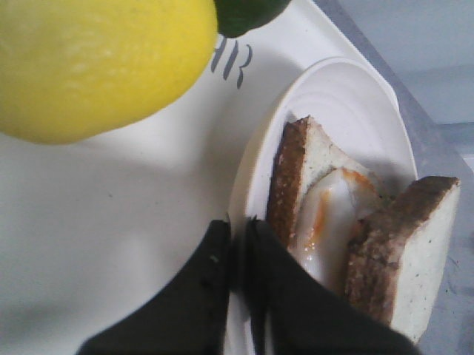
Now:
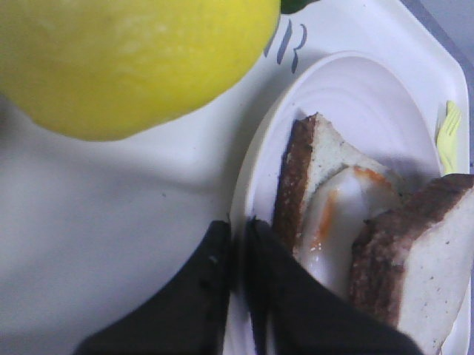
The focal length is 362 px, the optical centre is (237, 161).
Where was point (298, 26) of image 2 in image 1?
[244, 47]
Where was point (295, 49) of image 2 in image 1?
[240, 67]
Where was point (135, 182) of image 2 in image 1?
[83, 183]
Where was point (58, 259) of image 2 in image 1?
[5, 251]
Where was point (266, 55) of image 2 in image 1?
[213, 71]
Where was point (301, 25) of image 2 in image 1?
[246, 45]
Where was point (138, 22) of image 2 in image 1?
[86, 47]
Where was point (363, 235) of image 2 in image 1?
moved
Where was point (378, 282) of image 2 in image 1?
moved
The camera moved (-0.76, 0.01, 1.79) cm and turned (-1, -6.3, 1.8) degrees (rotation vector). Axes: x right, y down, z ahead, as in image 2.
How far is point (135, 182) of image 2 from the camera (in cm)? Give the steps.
Same point in image 1: (83, 183)
Lens distortion: small
Corrected for the turn = (83, 183) rotated by (1, 6.3, -1.8) degrees = (129, 180)
Disparity in x = 129 − 135 = -6 px, too small to triangulate
Estimated depth ≈ 13.3 cm
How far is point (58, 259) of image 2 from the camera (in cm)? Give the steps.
Same point in image 1: (5, 251)
Lens distortion: small
Corrected for the turn = (5, 251) rotated by (1, 6.3, -1.8) degrees = (61, 245)
Disparity in y = 245 − 259 = -14 px
Pixels from centre = 245 − 161 = 84 px
Depth = (focal length × move down − pixels from centre × move ahead) ÷ disparity = (362 × 0.01 − 84 × 1.79) ÷ (-14) = (3.62 − 150.36) ÷ (-14) = -146.74 ÷ (-14) = 10.5 cm
